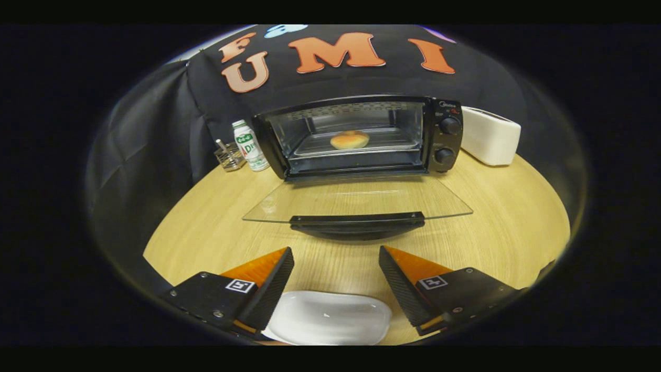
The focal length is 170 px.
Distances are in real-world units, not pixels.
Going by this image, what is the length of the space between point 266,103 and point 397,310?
33.68 inches

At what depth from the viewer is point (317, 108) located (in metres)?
0.26

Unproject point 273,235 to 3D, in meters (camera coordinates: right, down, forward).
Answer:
(-0.096, 0.094, 0.263)

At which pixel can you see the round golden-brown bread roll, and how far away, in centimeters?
(349, 139), 31.2 centimeters

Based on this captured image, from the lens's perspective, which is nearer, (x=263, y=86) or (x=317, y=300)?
(x=317, y=300)

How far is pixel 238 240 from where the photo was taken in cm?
26.7

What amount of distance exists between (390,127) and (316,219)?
1.118ft

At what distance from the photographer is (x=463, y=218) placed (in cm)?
19.8

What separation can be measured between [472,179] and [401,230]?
0.24 metres

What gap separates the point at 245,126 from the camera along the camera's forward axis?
1.362ft

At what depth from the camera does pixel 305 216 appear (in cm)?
19.8

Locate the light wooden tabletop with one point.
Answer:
(492, 216)

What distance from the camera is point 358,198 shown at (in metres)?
0.30

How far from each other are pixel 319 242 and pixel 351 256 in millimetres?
55

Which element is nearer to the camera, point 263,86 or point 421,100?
point 421,100

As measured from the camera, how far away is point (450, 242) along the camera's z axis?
175 millimetres

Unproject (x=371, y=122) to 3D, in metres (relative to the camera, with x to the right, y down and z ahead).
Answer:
(0.113, -0.205, 0.444)

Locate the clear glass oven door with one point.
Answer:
[356, 198]

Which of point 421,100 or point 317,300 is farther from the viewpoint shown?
point 421,100

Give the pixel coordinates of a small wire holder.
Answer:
(228, 156)

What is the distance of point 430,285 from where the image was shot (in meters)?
0.06

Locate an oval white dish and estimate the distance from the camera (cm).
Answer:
(330, 317), 13.4 cm

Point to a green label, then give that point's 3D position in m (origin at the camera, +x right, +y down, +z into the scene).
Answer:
(245,138), at (-0.236, -0.152, 0.419)
